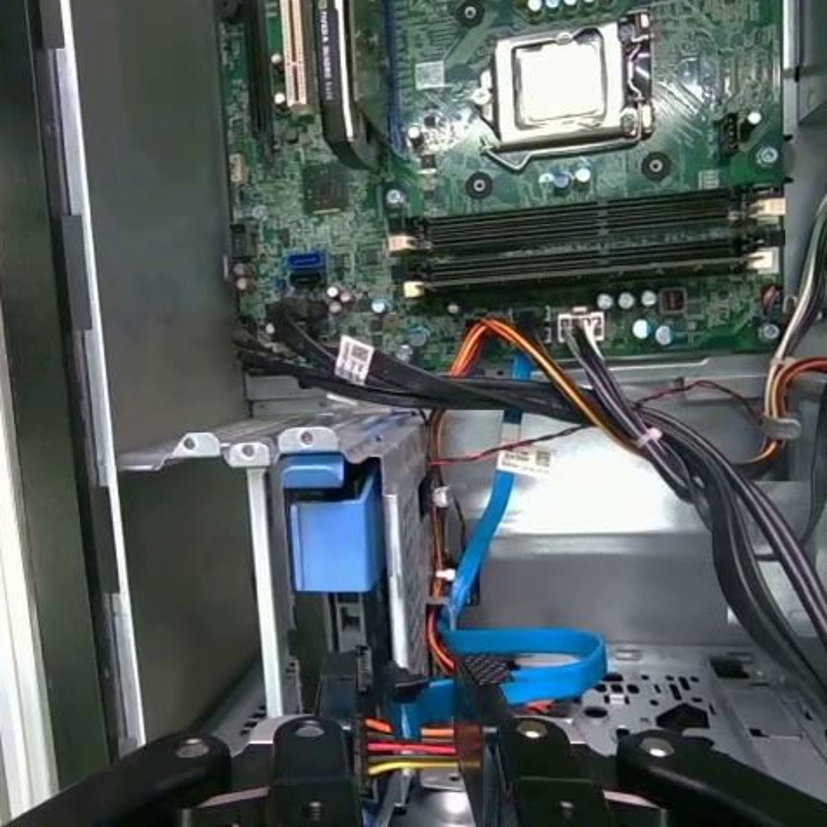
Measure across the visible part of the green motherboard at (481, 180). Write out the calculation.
Real span ≈ 24.5 cm
Edges: (230, 180), (784, 180)
Span in the image = 784 - 230 = 554 px
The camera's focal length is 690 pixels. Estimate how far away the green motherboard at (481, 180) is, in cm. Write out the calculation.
Depth = focal length * real span / span in the image = 690 * 24.5 / 554 = 30.5 cm
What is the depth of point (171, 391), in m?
0.270
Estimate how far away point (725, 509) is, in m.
0.231
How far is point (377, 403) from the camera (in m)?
0.289
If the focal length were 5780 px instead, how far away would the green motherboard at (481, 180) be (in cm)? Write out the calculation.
Depth = focal length * real span / span in the image = 5780 * 24.5 / 554 = 255.6 cm
